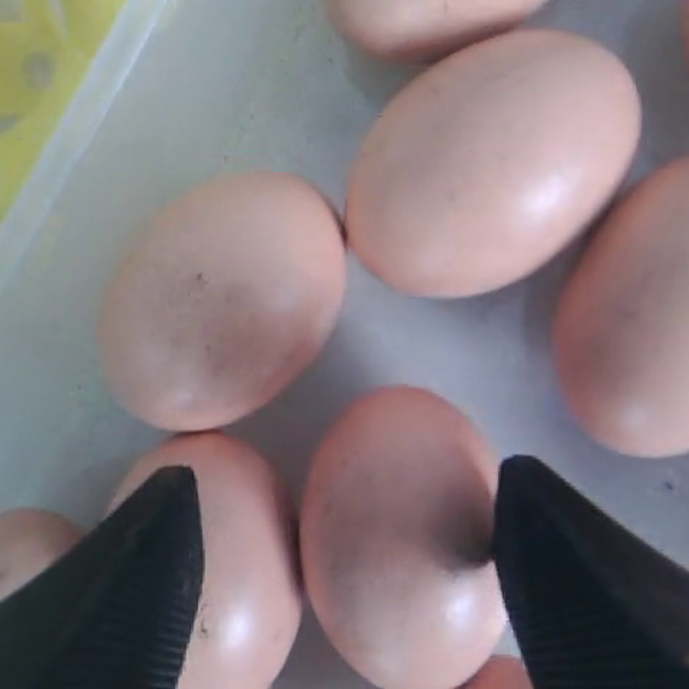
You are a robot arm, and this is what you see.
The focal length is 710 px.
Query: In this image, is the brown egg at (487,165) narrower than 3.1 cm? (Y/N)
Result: N
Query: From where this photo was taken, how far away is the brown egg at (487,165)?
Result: 11.8 cm
